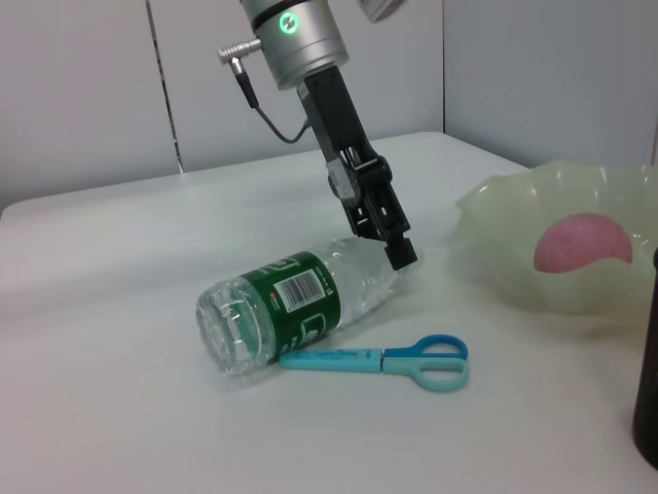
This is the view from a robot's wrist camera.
From the lens, the scissors at (x=380, y=360) is about 405 mm away.
The estimated depth of the spot at (x=636, y=84) from the camera is 591 mm.
The spot at (x=615, y=36) lies at roughly 603 mm from the camera.
The camera is separated from the spot at (x=145, y=152) by 834 mm.
Along the camera's viewing axis, the spot at (x=96, y=185) is 829 mm out.
